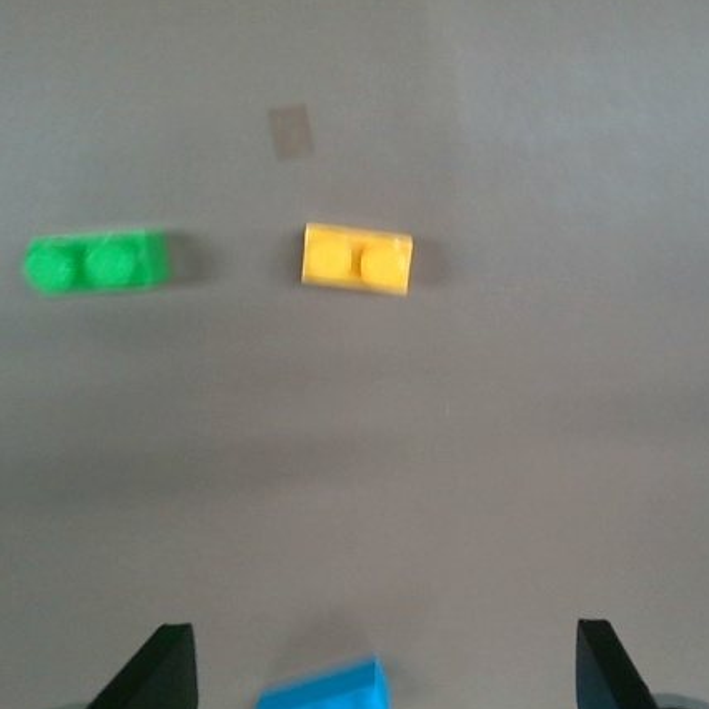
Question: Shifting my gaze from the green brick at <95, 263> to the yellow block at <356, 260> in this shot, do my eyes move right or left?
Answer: Right.

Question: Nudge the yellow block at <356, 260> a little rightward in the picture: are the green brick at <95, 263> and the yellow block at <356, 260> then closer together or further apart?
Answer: Further apart.

